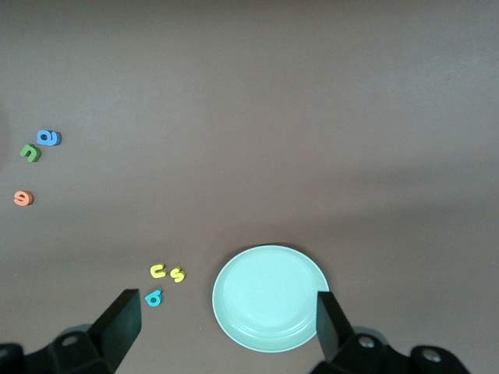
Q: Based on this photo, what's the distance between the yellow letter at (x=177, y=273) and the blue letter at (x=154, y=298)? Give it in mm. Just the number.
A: 68
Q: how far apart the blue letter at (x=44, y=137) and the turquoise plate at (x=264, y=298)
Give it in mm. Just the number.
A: 458
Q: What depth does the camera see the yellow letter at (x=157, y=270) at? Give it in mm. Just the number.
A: 527
